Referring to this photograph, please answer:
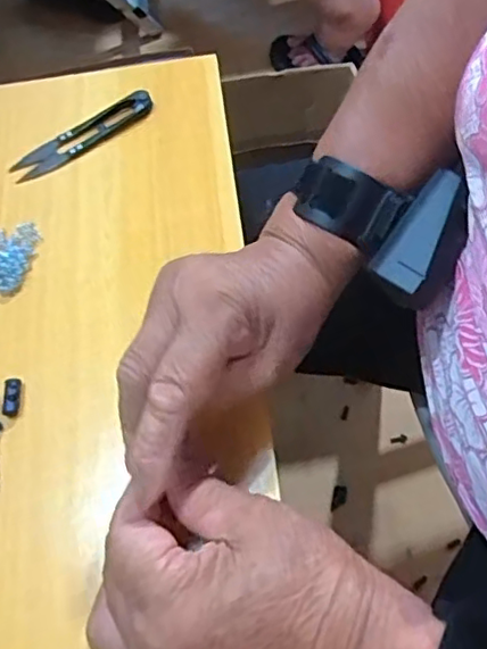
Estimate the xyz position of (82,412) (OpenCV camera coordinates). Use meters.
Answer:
(-0.081, 0.040, 0.377)

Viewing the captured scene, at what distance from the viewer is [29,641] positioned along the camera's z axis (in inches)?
13.49

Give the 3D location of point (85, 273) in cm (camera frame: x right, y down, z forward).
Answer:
(-9.3, -3.6, 41.5)

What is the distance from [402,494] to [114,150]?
0.563 m

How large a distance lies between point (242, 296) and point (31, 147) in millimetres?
235

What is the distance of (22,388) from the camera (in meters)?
0.388

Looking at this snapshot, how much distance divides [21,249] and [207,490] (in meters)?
0.198

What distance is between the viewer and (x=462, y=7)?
307mm

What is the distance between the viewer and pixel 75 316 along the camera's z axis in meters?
0.403

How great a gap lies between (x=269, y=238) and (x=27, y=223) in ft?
0.555

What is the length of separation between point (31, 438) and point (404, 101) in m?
0.262

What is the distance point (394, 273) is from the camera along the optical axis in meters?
0.319

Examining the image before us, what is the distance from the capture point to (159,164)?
44.6 cm

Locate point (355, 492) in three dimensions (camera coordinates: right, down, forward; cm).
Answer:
(13.8, 18.7, 83.0)

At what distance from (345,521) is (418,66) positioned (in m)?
0.610

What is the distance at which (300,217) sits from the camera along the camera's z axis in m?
0.342

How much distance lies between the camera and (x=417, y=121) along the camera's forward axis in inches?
12.84

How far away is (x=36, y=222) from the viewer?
0.431 metres
